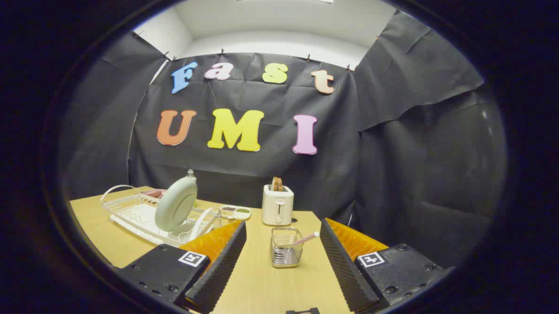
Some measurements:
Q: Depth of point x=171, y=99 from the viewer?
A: Around 869 millimetres.
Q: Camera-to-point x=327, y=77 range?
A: Around 1002 millimetres.
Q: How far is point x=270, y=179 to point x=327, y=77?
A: Around 999 millimetres.
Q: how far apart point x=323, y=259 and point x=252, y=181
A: Around 677 millimetres.
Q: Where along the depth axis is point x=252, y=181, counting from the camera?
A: Around 901 millimetres.
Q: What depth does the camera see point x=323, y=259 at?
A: Around 305 millimetres.
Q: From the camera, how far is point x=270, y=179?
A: Around 915 millimetres.
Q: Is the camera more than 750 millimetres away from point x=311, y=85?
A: Yes.
